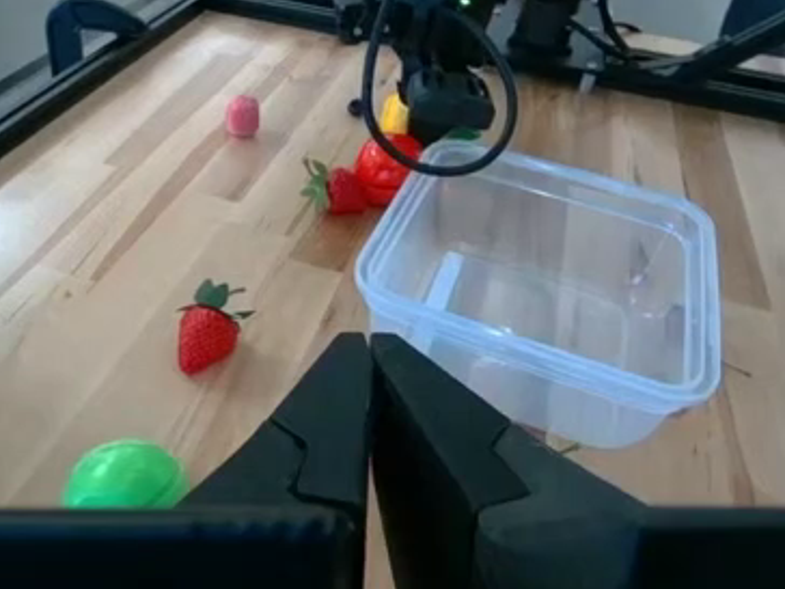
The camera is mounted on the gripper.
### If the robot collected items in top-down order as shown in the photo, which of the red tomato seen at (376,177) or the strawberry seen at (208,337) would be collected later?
the strawberry

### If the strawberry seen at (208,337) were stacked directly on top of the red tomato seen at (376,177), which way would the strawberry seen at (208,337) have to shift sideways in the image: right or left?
right

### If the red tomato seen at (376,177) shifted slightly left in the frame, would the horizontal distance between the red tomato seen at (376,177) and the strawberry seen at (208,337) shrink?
yes

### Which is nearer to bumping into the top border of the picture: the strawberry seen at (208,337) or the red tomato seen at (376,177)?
the red tomato

